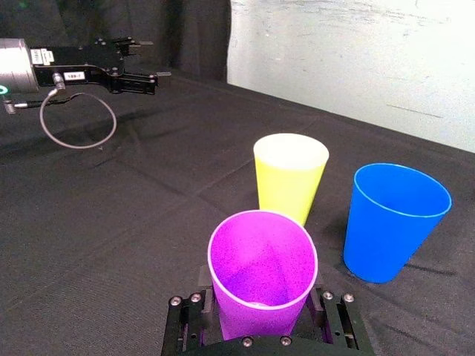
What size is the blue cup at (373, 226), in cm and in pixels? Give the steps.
True size ≈ 9.2 cm
Edge pixels: (345, 262), (418, 171)
Size in pixels = √((418 − 345)² + (262 − 171)²) = 117 px
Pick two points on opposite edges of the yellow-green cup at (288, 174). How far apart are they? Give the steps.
True size ≈ 5.5 cm
Edge pixels: (255, 163), (318, 185)
Size in pixels = √((318 − 255)² + (185 − 163)²) = 67 px
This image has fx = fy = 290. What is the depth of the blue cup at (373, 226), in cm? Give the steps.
Depth = focal length × true size / size in pixels = 290 × 9.2 / 117 = 22.8 cm
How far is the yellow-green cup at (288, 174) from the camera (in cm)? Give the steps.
Depth = focal length × true size / size in pixels = 290 × 5.5 / 67 = 23.8 cm
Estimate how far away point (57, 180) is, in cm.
35.2
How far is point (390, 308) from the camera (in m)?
0.217
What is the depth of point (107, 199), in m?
0.323
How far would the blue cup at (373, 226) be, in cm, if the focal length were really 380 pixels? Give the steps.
Depth = focal length × true size / size in pixels = 380 × 9.2 / 117 = 29.9 cm
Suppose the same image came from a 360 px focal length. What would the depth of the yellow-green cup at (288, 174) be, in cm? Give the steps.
Depth = focal length × true size / size in pixels = 360 × 5.5 / 67 = 29.6 cm
